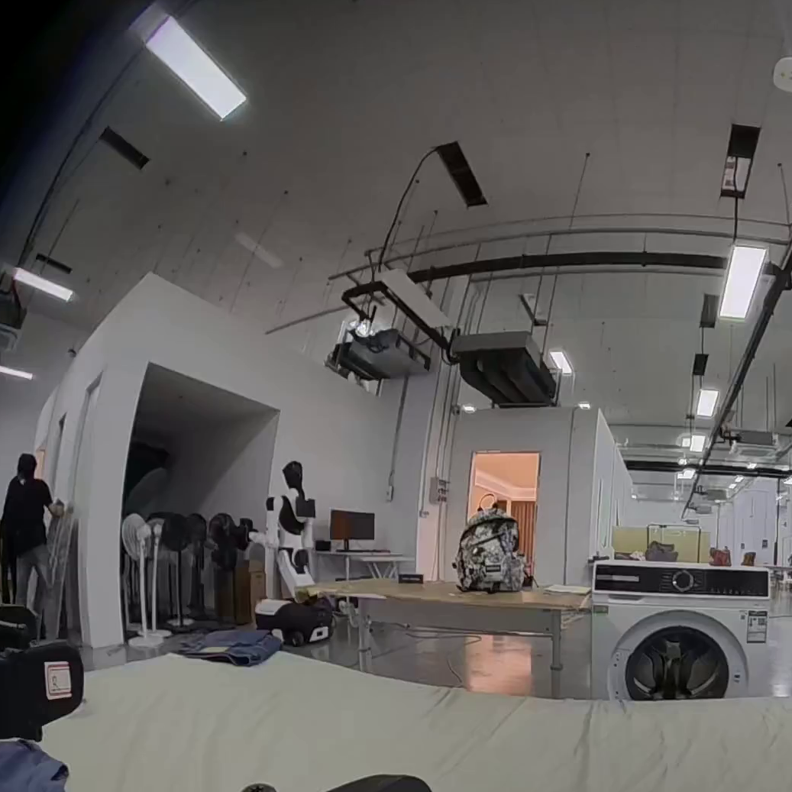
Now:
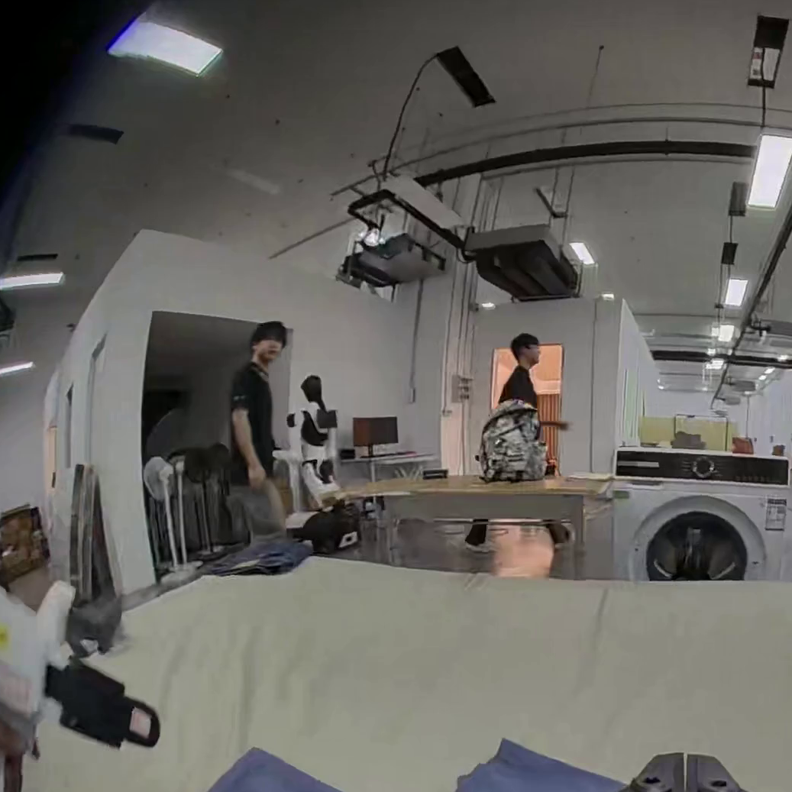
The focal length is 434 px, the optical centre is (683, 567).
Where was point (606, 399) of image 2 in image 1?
[581, 508]
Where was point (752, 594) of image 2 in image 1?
[743, 714]
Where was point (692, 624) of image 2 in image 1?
[683, 748]
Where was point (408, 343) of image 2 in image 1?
[390, 440]
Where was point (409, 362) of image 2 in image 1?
[390, 459]
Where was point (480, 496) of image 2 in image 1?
[456, 606]
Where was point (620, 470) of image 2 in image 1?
[599, 583]
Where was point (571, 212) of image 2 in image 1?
[552, 321]
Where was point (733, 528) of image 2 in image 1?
[713, 642]
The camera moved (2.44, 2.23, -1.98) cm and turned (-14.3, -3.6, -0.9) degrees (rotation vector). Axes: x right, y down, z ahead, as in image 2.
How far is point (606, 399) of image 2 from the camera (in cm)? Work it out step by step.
Same point in image 1: (581, 508)
Lens distortion: too large to triangulate
Depth by eye: about 601.9 cm
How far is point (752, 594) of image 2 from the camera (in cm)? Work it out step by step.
Same point in image 1: (743, 714)
Lens distortion: small
With the camera's turn undone = (743, 714) rotated by (14.3, 3.6, 0.9) degrees = (766, 602)
Parallax in x = 766 - 752 = 14 px
Pixels from centre = 766 - 683 = 83 px
Depth = (focal length * move right - pixels from centre * move ahead) / parallax = (434 * 2.44 - 83 * (-1.98)) / 14 = (1058.96 - (-164.34)) / 14 = 1223.3 / 14 = 87.4 cm
